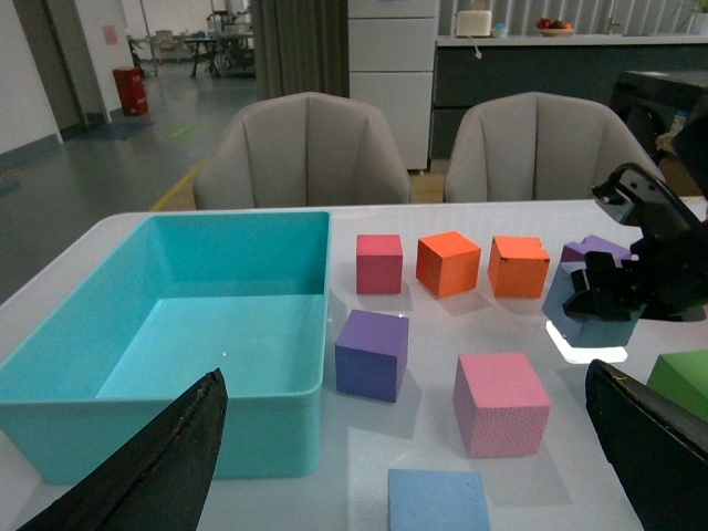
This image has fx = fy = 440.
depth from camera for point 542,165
109.8 cm

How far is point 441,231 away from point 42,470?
63.0 cm

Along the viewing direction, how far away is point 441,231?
77.5 cm

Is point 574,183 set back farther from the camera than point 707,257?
yes

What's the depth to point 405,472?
29.3 cm

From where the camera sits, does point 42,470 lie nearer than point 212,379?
no

